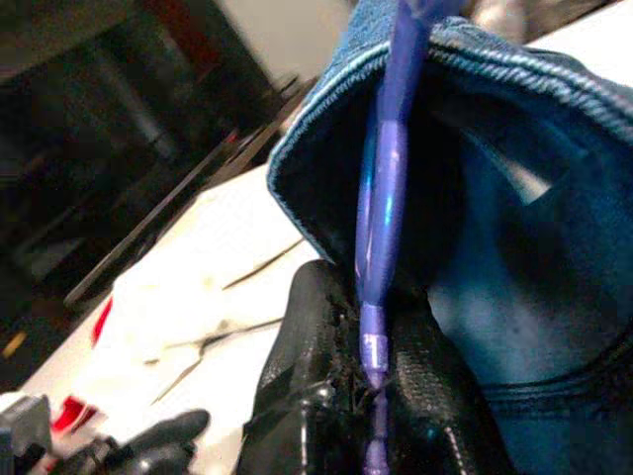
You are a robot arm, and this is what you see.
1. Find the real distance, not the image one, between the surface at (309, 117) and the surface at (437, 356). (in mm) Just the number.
44
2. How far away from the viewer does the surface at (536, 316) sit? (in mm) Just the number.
95
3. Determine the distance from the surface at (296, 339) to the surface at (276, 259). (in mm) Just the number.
451
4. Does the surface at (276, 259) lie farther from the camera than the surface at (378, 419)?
yes
